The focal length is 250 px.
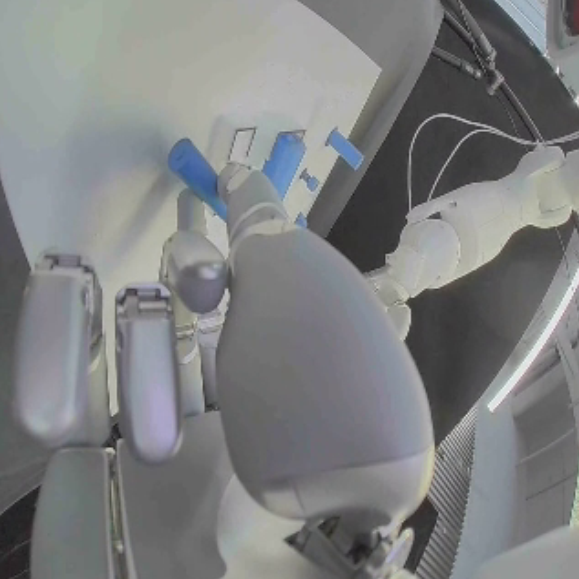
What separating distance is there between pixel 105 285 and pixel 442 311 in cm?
108.4

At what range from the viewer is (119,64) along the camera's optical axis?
0.060 m

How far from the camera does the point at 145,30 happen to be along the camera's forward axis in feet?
0.193

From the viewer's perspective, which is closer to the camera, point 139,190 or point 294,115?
point 139,190

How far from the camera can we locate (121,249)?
0.396ft

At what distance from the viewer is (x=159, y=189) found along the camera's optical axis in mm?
119

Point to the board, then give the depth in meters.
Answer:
[106, 44], 0.051 meters

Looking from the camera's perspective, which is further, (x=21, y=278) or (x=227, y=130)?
(x=227, y=130)

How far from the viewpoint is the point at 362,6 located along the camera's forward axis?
157 millimetres

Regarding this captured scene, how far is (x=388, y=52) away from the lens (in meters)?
0.265

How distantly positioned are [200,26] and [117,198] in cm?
7.6

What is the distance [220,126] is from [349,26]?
14.7 cm

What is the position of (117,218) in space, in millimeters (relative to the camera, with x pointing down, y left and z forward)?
(-29, 89, 105)

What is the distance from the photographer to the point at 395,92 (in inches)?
16.80

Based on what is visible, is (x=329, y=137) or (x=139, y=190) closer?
(x=139, y=190)

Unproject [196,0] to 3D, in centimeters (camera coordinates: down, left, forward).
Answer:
(-9.3, 3.3, 6.6)

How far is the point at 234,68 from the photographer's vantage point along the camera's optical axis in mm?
106

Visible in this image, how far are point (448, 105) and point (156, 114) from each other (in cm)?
78.5
